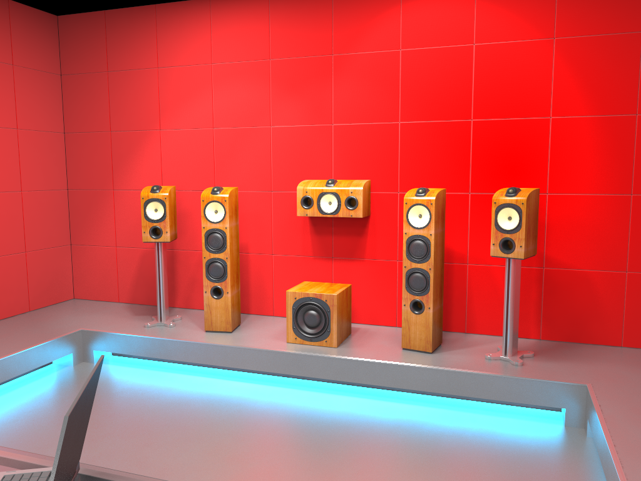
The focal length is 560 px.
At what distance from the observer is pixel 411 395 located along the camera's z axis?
138 inches

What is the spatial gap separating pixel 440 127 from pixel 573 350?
1.72 m

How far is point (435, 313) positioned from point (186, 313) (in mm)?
2103

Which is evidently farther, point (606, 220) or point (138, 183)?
point (138, 183)

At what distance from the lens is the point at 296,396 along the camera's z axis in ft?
11.5

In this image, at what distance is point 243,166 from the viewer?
440cm

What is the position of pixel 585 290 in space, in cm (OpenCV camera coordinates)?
(176, 33, 369)

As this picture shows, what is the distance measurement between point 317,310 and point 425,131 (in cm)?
146

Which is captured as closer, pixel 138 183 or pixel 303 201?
pixel 303 201

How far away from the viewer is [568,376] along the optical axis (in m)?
3.14

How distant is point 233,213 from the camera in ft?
13.1

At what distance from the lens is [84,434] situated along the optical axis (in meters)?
1.29

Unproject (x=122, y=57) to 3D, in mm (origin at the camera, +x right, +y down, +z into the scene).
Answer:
(-1657, -1526, 4642)

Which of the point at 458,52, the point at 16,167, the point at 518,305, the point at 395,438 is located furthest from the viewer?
the point at 16,167

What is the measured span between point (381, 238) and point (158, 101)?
2.17 meters

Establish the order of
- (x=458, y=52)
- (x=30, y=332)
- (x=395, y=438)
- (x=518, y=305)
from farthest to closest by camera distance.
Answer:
(x=30, y=332) → (x=458, y=52) → (x=518, y=305) → (x=395, y=438)

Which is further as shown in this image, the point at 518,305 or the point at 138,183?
the point at 138,183

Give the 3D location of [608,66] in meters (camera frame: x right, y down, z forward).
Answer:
(1.81, -1.09, 3.49)

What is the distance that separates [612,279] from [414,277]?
132cm

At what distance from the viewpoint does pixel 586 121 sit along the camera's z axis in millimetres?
3570

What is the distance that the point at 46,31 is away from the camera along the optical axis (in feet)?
15.4

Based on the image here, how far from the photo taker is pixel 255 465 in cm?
267

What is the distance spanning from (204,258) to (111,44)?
2129 millimetres
